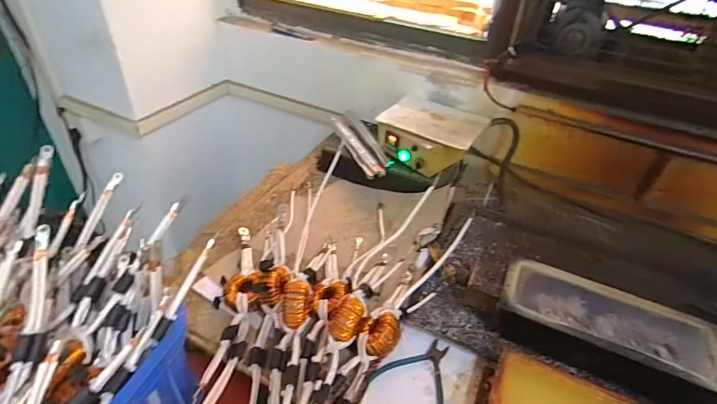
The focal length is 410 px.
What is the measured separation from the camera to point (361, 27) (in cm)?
127.4

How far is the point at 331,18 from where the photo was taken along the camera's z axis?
4.355ft

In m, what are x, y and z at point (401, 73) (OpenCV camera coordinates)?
(0.126, -0.379, 1.210)

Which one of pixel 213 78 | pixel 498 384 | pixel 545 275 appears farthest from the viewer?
pixel 213 78

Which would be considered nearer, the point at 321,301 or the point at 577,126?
the point at 321,301

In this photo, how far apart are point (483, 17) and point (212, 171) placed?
1.078 meters

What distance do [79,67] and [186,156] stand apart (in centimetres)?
41.3

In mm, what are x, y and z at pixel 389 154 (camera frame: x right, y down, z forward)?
(83, -127, 1098)

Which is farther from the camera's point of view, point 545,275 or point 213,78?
point 213,78

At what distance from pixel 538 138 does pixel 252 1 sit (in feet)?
3.390

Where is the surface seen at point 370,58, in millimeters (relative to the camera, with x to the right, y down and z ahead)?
(36, -436, 1244)

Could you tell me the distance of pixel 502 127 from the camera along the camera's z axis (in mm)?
1155

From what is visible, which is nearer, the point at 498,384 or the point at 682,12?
the point at 498,384

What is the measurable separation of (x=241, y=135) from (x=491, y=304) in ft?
3.733

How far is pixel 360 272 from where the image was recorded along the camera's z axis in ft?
2.547

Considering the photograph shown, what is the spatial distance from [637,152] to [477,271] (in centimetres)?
57.4

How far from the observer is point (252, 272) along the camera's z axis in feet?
2.583

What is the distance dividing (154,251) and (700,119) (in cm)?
113.8

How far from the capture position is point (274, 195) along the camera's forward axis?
3.438ft

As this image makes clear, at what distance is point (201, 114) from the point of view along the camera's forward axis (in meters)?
1.490

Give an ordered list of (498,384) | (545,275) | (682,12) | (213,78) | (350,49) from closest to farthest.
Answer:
(498,384) → (545,275) → (682,12) → (350,49) → (213,78)

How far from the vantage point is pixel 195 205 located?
1579mm

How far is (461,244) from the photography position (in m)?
0.905
